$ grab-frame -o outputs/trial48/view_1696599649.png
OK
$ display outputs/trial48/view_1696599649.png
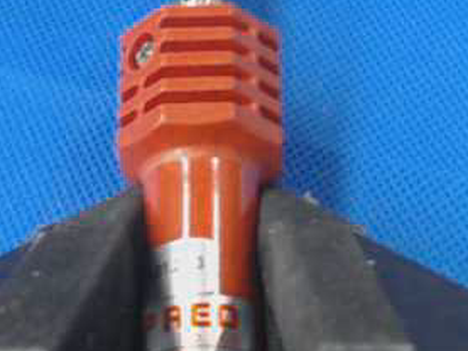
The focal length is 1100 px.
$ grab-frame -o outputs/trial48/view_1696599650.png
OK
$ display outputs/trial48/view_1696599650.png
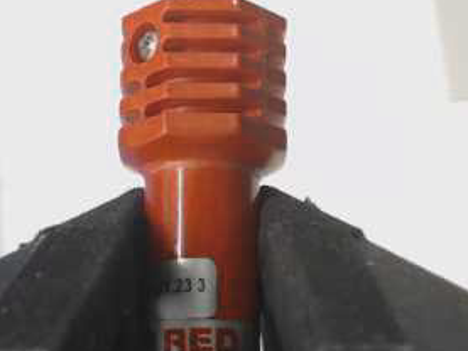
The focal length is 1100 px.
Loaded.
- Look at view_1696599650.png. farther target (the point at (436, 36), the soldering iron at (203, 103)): The point at (436, 36).
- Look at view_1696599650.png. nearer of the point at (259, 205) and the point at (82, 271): The point at (82, 271).
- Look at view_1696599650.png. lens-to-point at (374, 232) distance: 25cm.
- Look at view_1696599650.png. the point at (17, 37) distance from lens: 26cm.
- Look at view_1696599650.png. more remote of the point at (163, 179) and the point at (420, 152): The point at (420, 152).
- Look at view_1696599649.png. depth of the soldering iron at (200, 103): 15cm.
